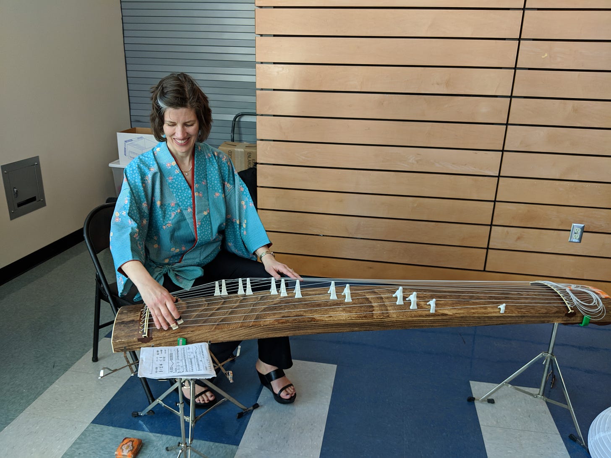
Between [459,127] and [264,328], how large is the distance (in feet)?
5.69

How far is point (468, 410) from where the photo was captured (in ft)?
5.96

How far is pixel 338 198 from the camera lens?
2.78m

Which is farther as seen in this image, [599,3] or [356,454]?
[599,3]

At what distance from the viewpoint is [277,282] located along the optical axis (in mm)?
1703

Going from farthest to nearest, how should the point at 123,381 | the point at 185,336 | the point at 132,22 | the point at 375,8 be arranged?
the point at 132,22, the point at 375,8, the point at 123,381, the point at 185,336

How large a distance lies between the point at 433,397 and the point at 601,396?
701mm

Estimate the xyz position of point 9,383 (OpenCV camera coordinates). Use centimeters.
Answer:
(-119, 62, 189)

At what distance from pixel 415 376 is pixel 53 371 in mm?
1538

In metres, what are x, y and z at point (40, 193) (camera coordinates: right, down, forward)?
(-1.74, -0.24, 3.08)

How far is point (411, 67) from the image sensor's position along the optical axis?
2.49 meters

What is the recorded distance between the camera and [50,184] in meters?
3.18

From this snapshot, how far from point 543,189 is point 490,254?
46 cm

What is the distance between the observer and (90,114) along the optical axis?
3568mm

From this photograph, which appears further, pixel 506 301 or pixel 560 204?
pixel 560 204

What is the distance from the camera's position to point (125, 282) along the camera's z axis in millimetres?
1591

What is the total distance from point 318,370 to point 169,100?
1.26 m

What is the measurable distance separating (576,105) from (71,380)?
2.71 m

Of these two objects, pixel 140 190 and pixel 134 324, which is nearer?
pixel 134 324

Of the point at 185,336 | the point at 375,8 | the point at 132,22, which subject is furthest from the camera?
the point at 132,22

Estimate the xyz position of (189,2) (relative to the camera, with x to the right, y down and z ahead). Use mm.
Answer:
(-924, -1813, 3750)

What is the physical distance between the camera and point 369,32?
8.10 ft

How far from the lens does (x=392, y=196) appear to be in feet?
8.92
